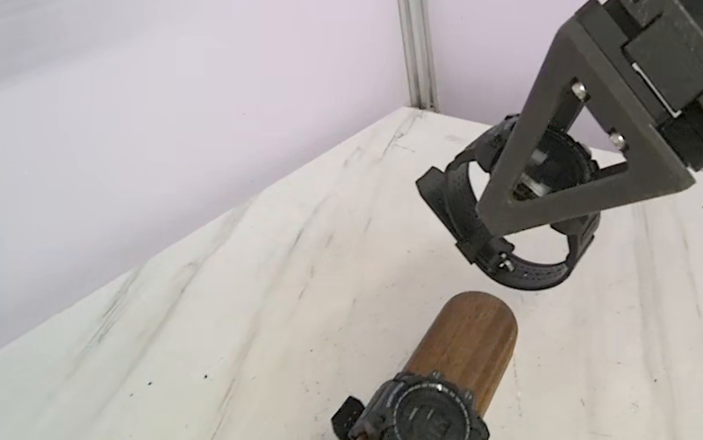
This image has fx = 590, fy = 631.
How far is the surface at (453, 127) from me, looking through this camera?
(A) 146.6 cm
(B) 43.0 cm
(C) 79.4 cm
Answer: C
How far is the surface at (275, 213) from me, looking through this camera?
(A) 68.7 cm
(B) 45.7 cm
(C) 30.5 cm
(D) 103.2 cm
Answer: A
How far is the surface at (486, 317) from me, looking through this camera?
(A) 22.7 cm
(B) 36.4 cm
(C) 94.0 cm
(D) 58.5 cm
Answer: B
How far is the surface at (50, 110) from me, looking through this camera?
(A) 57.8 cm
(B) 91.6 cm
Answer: A
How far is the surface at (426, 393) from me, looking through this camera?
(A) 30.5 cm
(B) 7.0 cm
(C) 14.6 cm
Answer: A
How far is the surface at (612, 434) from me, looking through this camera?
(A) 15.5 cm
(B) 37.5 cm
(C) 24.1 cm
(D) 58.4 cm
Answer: B
